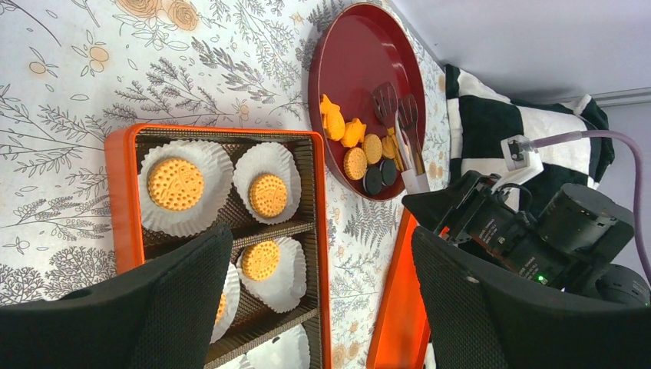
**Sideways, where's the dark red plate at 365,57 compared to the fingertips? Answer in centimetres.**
Roughly 6.2 cm right for the dark red plate at 365,57.

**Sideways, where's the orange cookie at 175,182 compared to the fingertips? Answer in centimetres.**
Roughly 13.3 cm left for the orange cookie at 175,182.

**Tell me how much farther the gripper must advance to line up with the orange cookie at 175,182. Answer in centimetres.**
That'd be 10.9 cm.

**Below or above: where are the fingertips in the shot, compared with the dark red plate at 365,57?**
The fingertips appear below the dark red plate at 365,57 in the shot.

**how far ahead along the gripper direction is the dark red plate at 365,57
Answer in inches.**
16.3 in more.

